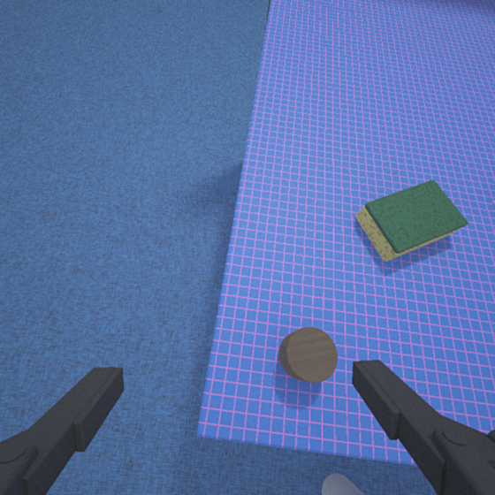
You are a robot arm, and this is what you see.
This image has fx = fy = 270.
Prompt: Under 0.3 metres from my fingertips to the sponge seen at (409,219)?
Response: yes

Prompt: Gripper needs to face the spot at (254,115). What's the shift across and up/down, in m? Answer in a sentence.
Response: Aligning the claw with the spot at (254,115) in the gripper's frame takes 0.022 metres to the right and 0.194 metres up.

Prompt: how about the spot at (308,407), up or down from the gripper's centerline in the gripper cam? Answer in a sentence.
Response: In image space, the end effector points at the spot at (308,407) after moving down.

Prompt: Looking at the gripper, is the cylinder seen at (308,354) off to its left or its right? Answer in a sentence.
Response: Aligning the TCP with the cylinder seen at (308,354) requires a shift to the right.

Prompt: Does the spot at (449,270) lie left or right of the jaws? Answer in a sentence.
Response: In this image, the spot at (449,270) sits on the gripper's right.

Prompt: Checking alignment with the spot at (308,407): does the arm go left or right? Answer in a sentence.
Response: To center on the spot at (308,407), the arm must translate right.

